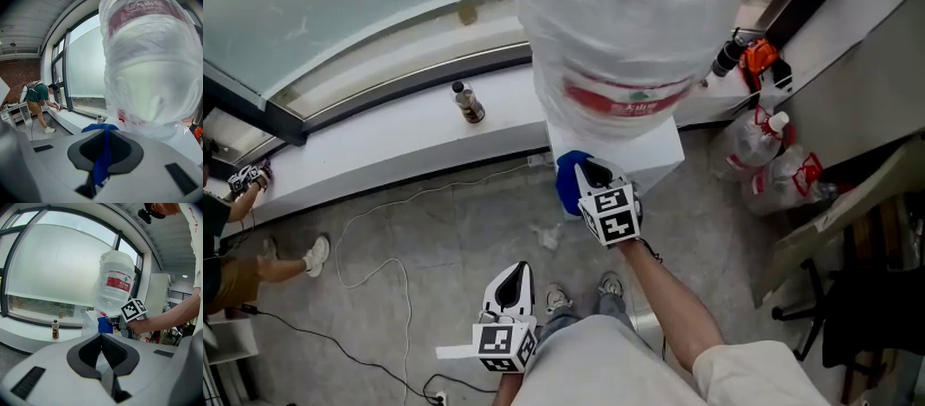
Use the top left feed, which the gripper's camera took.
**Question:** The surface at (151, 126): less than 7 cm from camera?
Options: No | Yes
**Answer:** No

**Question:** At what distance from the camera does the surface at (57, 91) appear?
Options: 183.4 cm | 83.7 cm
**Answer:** 183.4 cm

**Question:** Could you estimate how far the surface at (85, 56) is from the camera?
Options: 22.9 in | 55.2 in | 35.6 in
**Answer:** 35.6 in

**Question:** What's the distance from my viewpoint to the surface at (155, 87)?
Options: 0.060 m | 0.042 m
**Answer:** 0.060 m

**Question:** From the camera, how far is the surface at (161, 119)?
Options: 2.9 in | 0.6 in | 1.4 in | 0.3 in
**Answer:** 2.9 in

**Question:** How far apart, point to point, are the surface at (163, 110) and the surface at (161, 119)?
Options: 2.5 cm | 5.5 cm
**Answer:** 2.5 cm

